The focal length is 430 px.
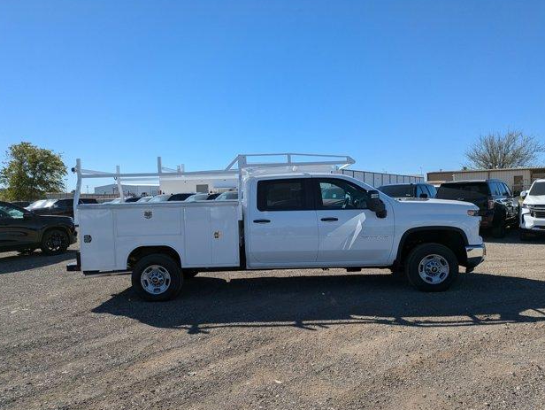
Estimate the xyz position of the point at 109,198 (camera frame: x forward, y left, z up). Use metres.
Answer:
(7.77, 2.92, 0.11)

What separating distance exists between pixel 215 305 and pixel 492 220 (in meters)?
9.98

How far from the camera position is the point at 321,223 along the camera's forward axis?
659cm

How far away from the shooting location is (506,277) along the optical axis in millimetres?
7682

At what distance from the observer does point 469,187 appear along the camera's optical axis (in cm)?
1368

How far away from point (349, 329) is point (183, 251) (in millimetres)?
2813

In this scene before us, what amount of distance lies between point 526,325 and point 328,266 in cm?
272

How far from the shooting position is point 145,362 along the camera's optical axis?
444cm

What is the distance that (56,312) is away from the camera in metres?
6.41

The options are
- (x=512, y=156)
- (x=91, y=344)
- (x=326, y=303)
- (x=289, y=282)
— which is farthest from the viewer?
(x=512, y=156)

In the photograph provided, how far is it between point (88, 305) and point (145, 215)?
1.71 metres

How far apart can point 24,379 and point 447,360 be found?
13.4 ft

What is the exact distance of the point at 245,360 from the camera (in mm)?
4399

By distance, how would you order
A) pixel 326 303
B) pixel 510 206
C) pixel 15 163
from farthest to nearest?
1. pixel 15 163
2. pixel 510 206
3. pixel 326 303

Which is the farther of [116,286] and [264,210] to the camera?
[116,286]

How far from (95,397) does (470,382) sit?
326 cm

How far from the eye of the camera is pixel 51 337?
5294mm

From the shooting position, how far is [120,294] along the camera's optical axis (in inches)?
289

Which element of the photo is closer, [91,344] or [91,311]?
[91,344]

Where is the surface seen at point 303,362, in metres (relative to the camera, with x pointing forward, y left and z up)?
(4.29, -0.30, -1.56)

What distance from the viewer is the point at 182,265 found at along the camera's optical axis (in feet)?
21.7

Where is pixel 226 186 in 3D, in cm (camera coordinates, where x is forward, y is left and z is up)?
(723, 76, 31)
